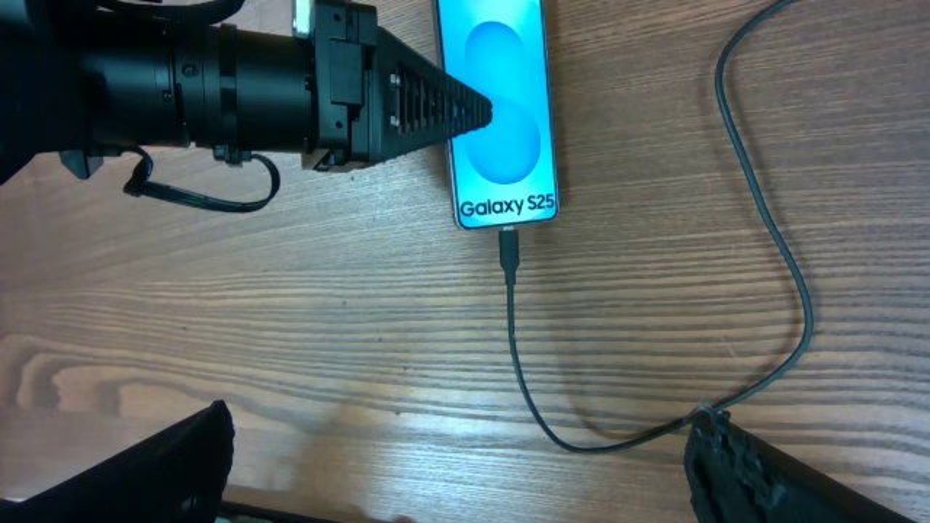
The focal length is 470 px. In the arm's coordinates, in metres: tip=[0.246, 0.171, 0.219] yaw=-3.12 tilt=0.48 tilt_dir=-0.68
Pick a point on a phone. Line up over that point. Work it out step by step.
Phone: pixel (488, 29)
Going straight down, the gripper lands at: (593, 272)
Gap right in the image ≈ -0.062 m
Gap up in the image ≈ 0.148 m
Image right, in the arm's axes = (cos(yaw), sin(yaw)) = (cos(-3.12), sin(-3.12)) = (-1.000, -0.022)
Image up, in the arm's axes = (-sin(yaw), cos(yaw)) = (0.022, -1.000)
Move = gap right * image right + gap up * image up = -0.062 * (-1.000, -0.022) + 0.148 * (0.022, -1.000) = (0.065, -0.147) m
Goal = tip + move = (0.246, 0.171) + (0.065, -0.147) = (0.311, 0.024) m
Length of the move = sqrt(0.065^2 + (-0.147)^2) = 0.161 m
Lined up before moving (within 0.02 m)? 0.161 >= 0.02, so no
